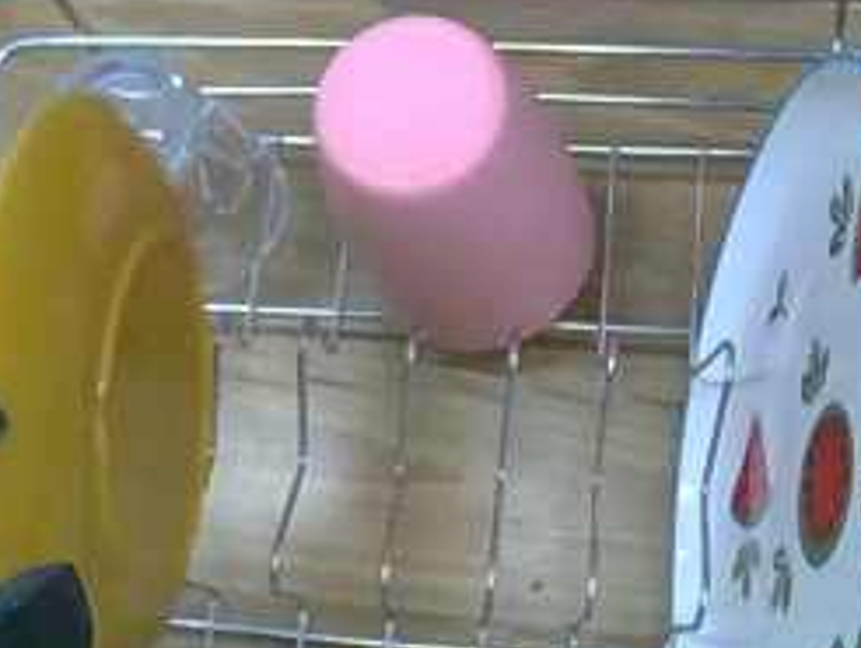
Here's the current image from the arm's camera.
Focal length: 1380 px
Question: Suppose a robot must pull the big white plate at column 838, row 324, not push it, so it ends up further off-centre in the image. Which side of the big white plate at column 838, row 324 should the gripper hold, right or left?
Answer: right

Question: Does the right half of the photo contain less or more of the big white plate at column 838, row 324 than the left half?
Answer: more

